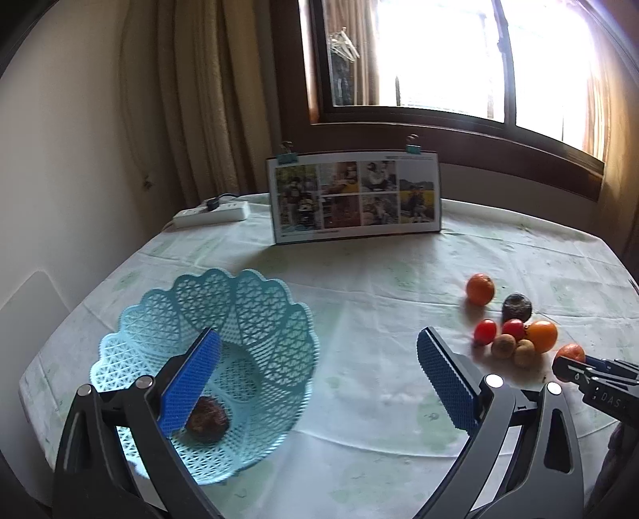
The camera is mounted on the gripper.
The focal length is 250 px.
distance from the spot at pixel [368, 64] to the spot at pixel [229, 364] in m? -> 1.084 m
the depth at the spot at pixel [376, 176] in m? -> 0.376 m
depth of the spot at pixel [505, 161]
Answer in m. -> 0.576 m
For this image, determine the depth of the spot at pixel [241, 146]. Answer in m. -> 0.732 m
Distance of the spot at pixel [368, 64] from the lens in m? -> 0.745 m
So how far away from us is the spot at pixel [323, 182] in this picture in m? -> 0.378 m
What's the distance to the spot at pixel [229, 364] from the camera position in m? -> 0.212 m
